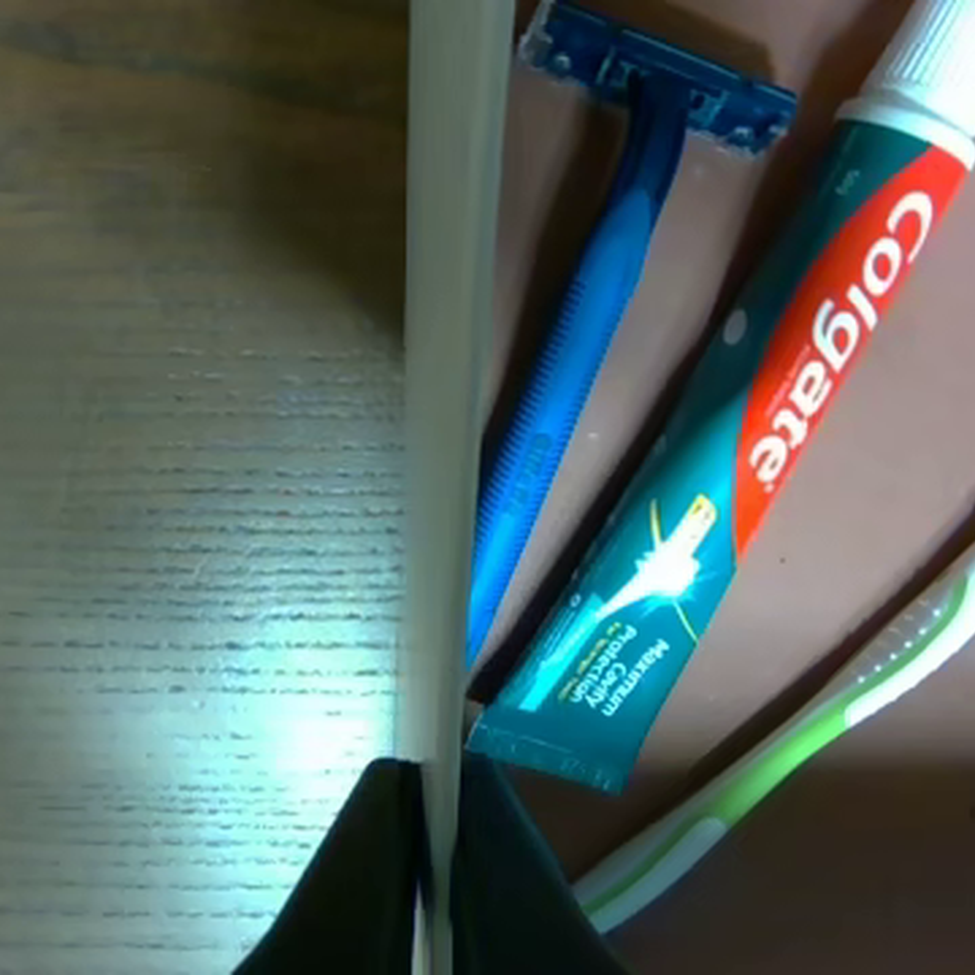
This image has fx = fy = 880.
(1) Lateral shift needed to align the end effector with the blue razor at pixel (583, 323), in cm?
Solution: For the blue razor at pixel (583, 323): 2.8 cm to the right.
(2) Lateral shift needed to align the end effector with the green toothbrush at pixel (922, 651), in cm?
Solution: For the green toothbrush at pixel (922, 651): 10.0 cm to the right.
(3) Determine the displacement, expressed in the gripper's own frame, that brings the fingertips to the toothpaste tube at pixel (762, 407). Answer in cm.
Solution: The fingertips will meet the toothpaste tube at pixel (762, 407) after a gripper-frame move of 5.7 cm to the right, 2.1 cm up and 6.4 cm forward.
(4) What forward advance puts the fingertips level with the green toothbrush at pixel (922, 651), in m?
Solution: That'd be 0.069 m.
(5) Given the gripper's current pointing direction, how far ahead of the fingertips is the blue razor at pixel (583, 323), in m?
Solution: 0.070 m along the approach axis.
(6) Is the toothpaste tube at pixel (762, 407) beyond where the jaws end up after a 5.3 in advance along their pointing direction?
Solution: no
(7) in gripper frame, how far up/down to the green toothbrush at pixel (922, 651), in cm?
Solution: The up/down offset of the green toothbrush at pixel (922, 651) from the tool axis, in the gripper frame, is 3.1 cm down.
